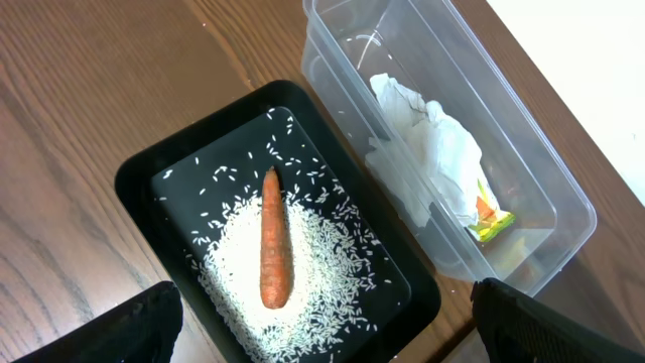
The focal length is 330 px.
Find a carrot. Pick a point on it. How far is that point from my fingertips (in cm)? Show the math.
Where the fingertips would meet: pixel (321, 298), depth ≈ 9.5 cm
Carrot: pixel (274, 251), depth ≈ 29.2 cm
Ahead = object depth − fingertip depth = 29.2 − 9.5 = 19.7 cm
Right of the fingertips ≈ -4.4 cm
Down from the fingertips ≈ 2.8 cm
Straight-line distance = √(ahead² + right² + down²) = √(19.7² + (-4.4)² + 2.8²) = 20.4 cm
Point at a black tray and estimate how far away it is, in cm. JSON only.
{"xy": [164, 202], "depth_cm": 30.4}
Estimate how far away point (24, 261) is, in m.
0.272
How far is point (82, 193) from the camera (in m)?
0.291
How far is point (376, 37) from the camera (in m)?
0.395
